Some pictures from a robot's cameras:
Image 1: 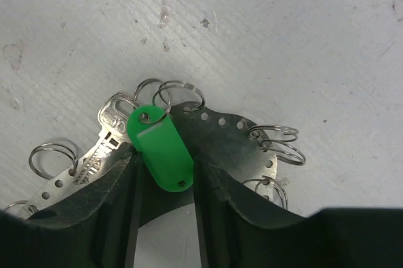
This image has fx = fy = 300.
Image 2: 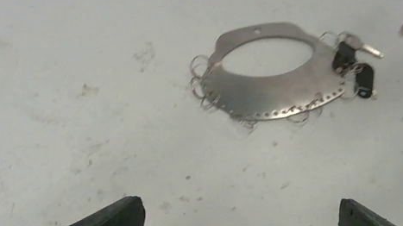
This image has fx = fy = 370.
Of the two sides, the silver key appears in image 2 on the right.
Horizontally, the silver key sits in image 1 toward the left.
